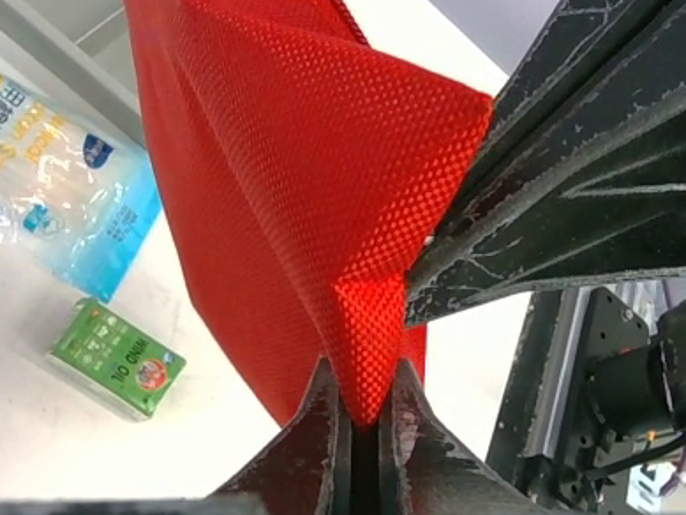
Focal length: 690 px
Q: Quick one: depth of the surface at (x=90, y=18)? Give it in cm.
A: about 42.3 cm
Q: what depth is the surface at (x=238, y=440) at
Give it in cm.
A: about 37.1 cm
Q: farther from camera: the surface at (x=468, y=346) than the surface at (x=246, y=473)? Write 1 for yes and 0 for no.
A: 1
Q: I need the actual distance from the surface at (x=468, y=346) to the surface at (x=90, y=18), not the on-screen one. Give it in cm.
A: about 32.3 cm
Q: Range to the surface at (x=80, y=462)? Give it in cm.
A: about 32.6 cm
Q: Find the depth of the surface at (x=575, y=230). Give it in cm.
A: about 12.7 cm
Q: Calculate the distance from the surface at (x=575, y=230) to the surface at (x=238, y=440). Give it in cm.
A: about 28.3 cm
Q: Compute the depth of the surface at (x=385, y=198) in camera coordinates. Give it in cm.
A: about 10.2 cm
